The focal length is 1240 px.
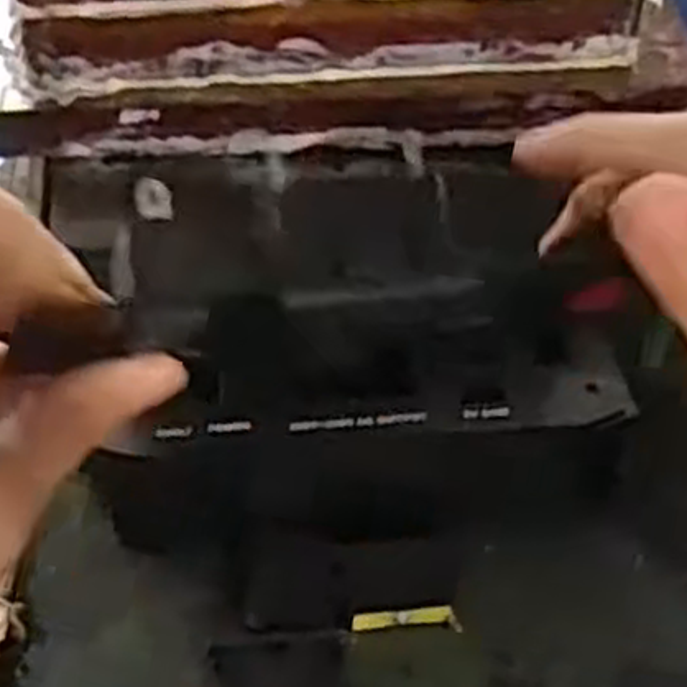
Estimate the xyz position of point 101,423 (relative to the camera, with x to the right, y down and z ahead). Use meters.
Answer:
(-0.050, 0.016, 0.254)

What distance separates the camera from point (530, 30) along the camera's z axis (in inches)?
14.72

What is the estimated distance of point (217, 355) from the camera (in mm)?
344

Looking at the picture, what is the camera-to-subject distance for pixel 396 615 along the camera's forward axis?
34.0 centimetres

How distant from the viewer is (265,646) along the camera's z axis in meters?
0.325

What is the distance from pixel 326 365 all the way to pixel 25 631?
4.41 inches

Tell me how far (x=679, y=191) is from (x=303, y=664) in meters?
0.162

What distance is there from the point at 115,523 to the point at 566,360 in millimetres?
139

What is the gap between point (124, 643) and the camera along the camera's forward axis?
339mm

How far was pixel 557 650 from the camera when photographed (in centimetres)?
34.1

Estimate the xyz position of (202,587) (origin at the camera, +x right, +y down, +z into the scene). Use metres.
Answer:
(-0.041, 0.071, 0.353)

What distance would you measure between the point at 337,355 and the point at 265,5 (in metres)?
0.101

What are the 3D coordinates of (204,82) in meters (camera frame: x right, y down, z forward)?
(-0.041, -0.075, 0.372)

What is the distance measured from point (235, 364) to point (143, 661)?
0.285 ft

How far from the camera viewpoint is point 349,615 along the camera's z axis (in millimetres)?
337

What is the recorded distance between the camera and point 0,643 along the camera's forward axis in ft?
1.074

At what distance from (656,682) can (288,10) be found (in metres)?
0.211

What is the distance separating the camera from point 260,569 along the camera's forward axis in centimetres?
33.8
